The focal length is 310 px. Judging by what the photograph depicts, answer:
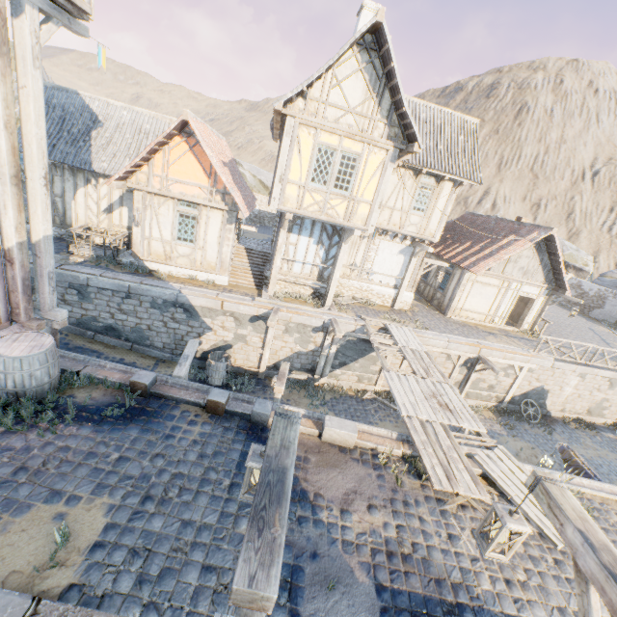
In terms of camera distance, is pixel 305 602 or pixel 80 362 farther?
pixel 80 362

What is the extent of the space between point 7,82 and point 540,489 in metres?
9.28

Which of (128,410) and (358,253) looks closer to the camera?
(128,410)

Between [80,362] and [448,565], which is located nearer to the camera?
[448,565]

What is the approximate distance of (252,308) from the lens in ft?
41.6

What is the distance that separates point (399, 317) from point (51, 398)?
1398 centimetres

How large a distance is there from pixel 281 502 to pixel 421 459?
5.61 m

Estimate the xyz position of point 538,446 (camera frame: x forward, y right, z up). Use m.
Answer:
(14.23, 10.60, -6.38)

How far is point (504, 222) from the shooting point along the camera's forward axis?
18.7 meters

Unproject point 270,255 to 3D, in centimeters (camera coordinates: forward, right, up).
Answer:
(1592, -197, 271)

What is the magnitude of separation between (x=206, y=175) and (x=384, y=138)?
6.89 m

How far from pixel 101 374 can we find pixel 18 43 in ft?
20.3

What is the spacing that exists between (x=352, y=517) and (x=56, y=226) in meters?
17.5

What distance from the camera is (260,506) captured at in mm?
2127

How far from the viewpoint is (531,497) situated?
21.7 ft

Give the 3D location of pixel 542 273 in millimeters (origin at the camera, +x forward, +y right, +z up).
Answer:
(17469, 13238, 1993)

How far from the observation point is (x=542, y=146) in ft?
204

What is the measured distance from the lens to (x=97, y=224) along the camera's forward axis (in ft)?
48.9

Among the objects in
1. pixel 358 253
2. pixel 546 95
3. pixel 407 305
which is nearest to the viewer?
pixel 358 253

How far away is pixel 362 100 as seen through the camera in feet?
33.8

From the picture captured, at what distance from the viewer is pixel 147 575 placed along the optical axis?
4016 millimetres

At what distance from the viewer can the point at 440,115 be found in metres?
15.1

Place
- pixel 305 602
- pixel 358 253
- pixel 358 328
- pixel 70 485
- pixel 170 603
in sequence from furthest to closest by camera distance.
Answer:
pixel 358 253 → pixel 358 328 → pixel 70 485 → pixel 305 602 → pixel 170 603
